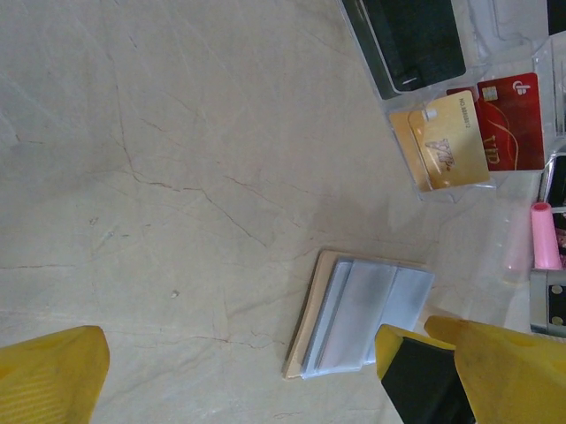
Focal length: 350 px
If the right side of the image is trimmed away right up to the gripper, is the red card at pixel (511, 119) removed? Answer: Yes.
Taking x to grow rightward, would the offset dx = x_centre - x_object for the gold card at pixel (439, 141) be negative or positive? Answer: Negative.
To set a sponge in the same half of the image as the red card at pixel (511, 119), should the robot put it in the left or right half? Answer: Right.
